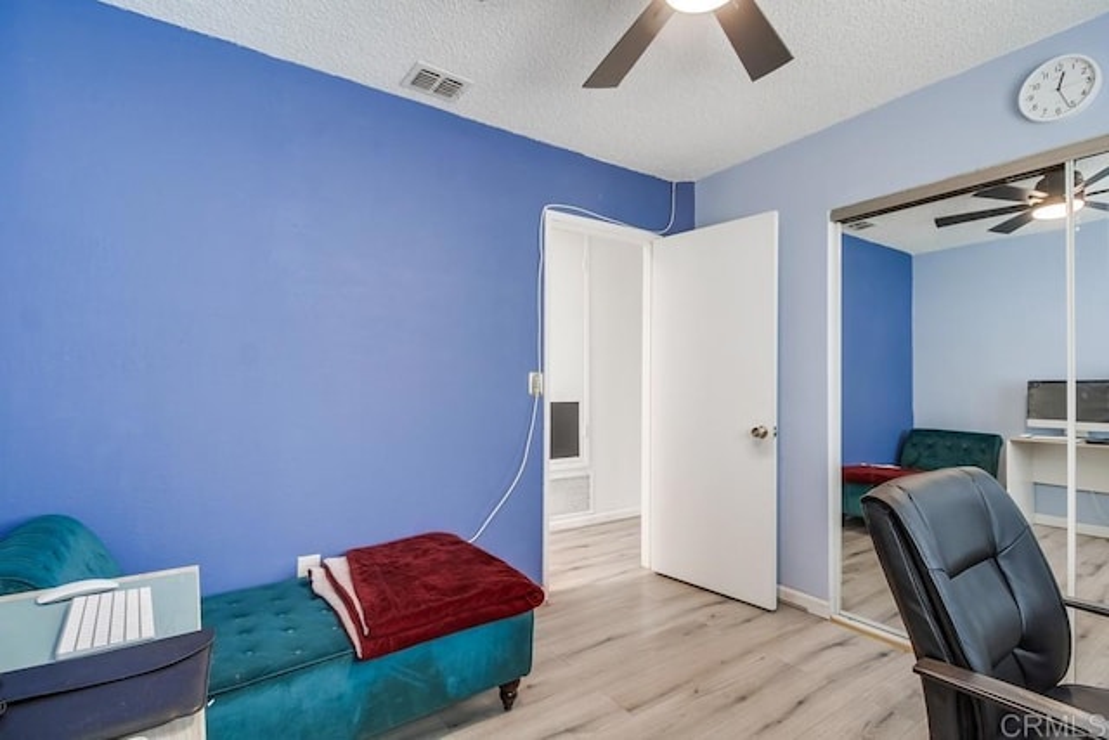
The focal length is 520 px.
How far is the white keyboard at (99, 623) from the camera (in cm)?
101.6
